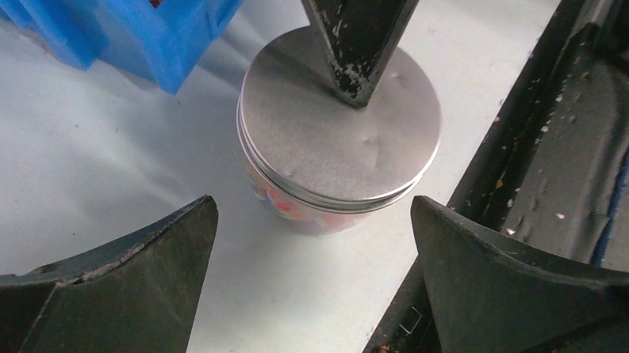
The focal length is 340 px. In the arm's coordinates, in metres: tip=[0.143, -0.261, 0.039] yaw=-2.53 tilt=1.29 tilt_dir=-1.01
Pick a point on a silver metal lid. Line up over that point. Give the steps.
Silver metal lid: pixel (345, 155)
Spot straight below the gripper: (311, 204)
Offset right in the picture ≈ 0.008 m
Offset up in the picture ≈ 0.009 m
Picture right, in the arm's axes = (cos(yaw), sin(yaw)) = (cos(-2.53), sin(-2.53)) = (-0.819, -0.574)
Picture up, in the arm's axes = (-sin(yaw), cos(yaw)) = (0.574, -0.819)
Move = offset right * picture right + offset up * picture up = 0.008 * (-0.819, -0.574) + 0.009 * (0.574, -0.819) = (-0.001, -0.012) m
Goal = tip + move = (0.143, -0.261) + (-0.001, -0.012) = (0.142, -0.273) m
Length of the move = sqrt((-0.001)^2 + (-0.012)^2) = 0.012 m
Lined up already (within 0.02 m)? 0.012 < 0.02, so yes
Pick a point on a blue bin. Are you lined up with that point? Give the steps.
Blue bin: pixel (90, 14)
Spot straight below the gripper: (311, 204)
Offset right in the picture ≈ -0.102 m
Offset up in the picture ≈ 0.078 m
Picture right, in the arm's axes = (cos(yaw), sin(yaw)) = (cos(-2.53), sin(-2.53)) = (-0.819, -0.574)
Picture up, in the arm's axes = (-sin(yaw), cos(yaw)) = (0.574, -0.819)
Move = offset right * picture right + offset up * picture up = -0.102 * (-0.819, -0.574) + 0.078 * (0.574, -0.819) = (0.128, -0.005) m
Goal = tip + move = (0.143, -0.261) + (0.128, -0.005) = (0.271, -0.266) m
Length of the move = sqrt(0.128^2 + (-0.005)^2) = 0.128 m
Lined up (within 0.02 m)? 0.128 >= 0.02, so no
